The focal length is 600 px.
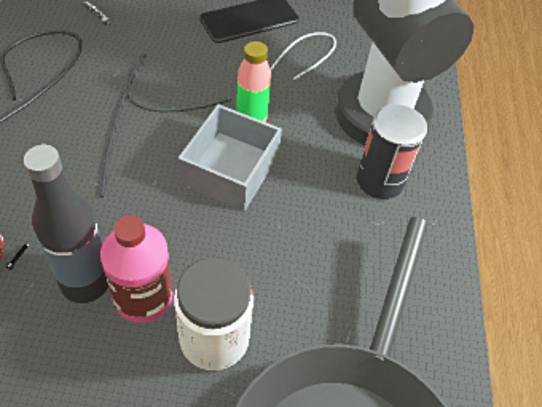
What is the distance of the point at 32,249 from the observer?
0.732 metres

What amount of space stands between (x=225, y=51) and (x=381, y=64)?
292mm

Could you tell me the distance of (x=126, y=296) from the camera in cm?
63.6

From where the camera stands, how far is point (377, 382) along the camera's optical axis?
654 mm

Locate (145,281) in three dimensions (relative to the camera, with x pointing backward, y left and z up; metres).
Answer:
(-0.616, 0.129, -0.080)

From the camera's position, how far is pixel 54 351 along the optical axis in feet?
2.171

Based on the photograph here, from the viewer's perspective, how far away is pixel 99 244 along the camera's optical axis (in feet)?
2.118

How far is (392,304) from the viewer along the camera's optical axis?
66.6cm

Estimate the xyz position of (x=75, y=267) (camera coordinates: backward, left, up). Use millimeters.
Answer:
(-630, 207, -67)

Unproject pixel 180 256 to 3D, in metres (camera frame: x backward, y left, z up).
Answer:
(-0.743, 0.112, -0.065)

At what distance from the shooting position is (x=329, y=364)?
652 mm

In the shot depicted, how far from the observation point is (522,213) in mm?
1871

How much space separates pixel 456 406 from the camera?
0.664m
